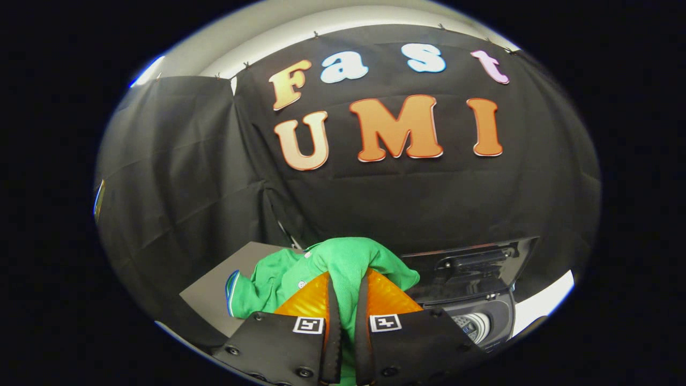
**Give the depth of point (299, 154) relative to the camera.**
Approx. 885mm.

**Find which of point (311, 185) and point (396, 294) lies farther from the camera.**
Point (311, 185).

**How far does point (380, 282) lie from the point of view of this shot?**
Approx. 110mm.

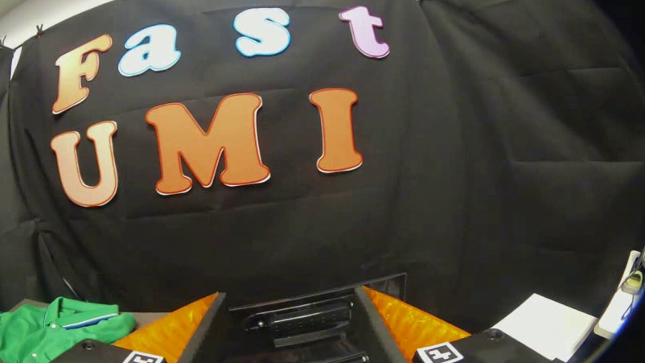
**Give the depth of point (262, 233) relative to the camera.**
Approx. 839mm.

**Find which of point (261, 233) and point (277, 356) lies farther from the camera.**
Point (261, 233).

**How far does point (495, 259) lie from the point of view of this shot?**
Approx. 914mm.

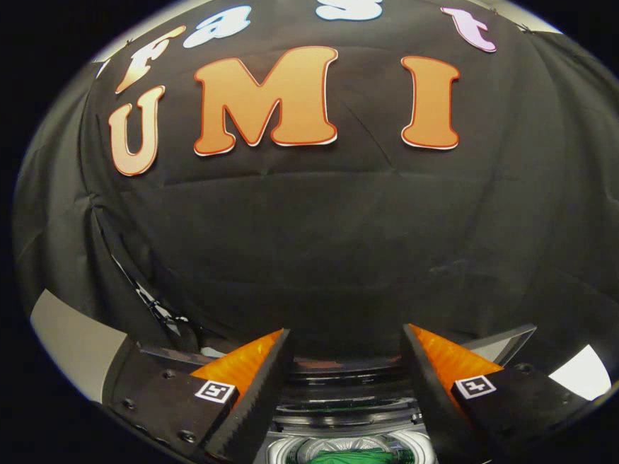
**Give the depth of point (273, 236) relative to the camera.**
Approx. 656mm.

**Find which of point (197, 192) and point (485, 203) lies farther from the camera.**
Point (197, 192).

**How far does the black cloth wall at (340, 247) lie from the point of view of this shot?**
Approx. 640mm.

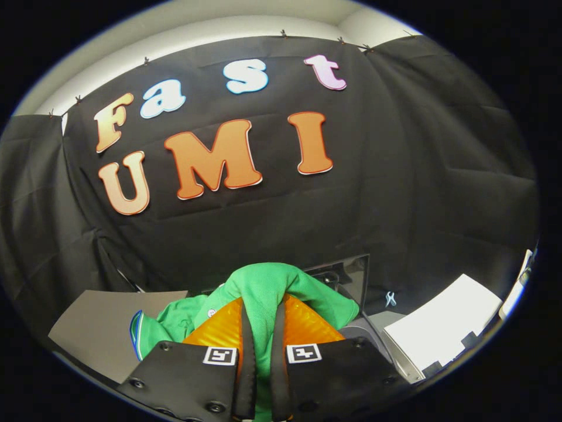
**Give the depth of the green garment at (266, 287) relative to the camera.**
Approx. 123mm.

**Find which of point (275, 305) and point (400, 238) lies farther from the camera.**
Point (400, 238).

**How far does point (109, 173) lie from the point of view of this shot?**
Approx. 661mm.

